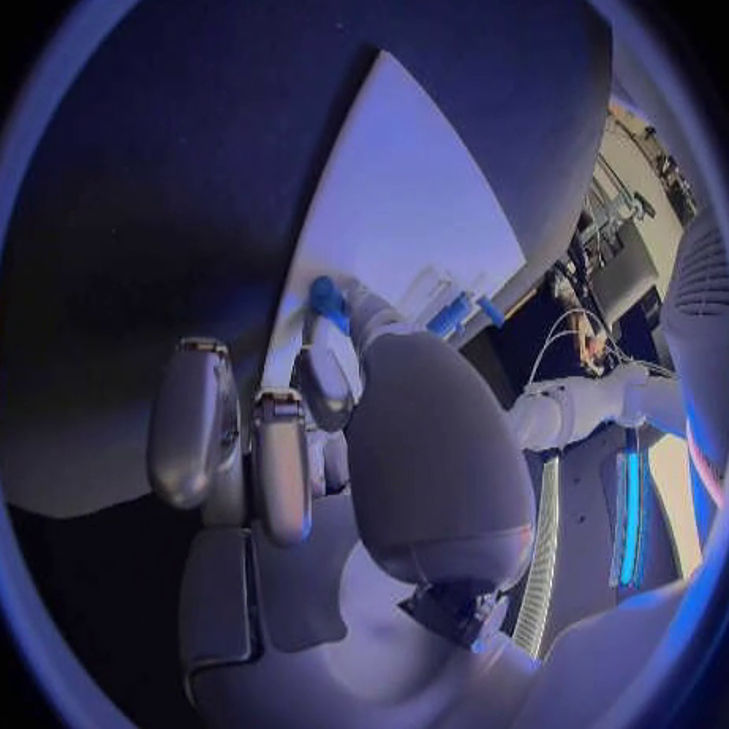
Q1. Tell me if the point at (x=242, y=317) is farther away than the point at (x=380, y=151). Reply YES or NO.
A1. YES

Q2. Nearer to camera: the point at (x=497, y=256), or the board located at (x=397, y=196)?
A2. the board located at (x=397, y=196)

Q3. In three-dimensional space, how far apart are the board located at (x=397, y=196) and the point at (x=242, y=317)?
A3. roughly 3.8 inches

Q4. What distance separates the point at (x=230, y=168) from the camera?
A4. roughly 2.0 inches

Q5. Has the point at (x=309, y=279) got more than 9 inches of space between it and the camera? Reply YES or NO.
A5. NO

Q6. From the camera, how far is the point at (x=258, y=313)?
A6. roughly 4.4 inches

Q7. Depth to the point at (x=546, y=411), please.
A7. roughly 12.0 inches

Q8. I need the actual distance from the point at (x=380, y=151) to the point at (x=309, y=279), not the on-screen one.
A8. roughly 2.4 inches

